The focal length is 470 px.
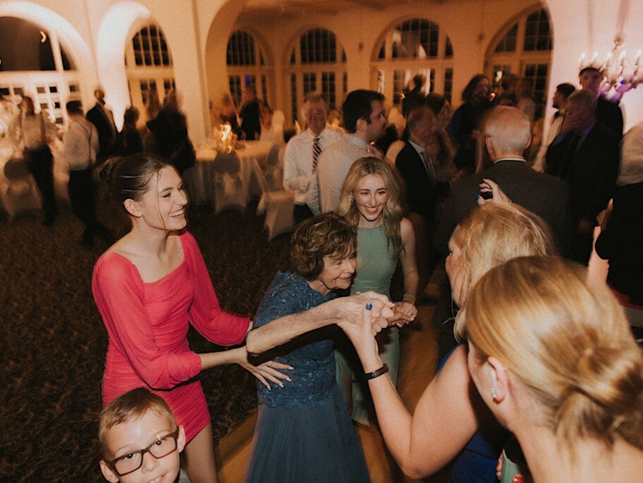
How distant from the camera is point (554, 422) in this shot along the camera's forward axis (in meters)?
0.77

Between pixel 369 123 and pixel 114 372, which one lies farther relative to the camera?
pixel 369 123

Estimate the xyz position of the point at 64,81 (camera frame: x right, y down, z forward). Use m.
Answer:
(-6.01, -3.74, 10.94)

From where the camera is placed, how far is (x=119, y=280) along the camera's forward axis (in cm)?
151

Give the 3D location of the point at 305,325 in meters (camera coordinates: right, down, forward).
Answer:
(-0.05, 0.26, 1.44)

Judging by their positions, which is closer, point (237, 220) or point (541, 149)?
point (541, 149)

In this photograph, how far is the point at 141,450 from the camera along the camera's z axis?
3.99ft

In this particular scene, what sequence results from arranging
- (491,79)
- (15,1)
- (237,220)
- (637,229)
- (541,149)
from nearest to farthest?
(637,229) < (541,149) < (237,220) < (15,1) < (491,79)

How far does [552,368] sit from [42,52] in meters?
12.7

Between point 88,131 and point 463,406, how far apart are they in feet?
18.2

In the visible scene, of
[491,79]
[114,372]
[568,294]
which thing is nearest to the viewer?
[568,294]

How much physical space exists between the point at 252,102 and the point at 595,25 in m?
4.97

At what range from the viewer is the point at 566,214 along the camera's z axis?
2.40 m

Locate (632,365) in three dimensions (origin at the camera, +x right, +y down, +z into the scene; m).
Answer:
(0.47, 0.19, 0.72)

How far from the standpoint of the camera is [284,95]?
1493cm

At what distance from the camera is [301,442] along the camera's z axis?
1.65m

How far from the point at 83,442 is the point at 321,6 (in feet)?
38.7

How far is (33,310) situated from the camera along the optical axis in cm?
421

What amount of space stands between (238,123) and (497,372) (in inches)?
302

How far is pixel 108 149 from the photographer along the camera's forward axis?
645 cm

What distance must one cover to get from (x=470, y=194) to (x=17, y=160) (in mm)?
6766

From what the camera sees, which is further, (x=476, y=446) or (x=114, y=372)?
(x=114, y=372)

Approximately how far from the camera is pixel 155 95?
7.14 m
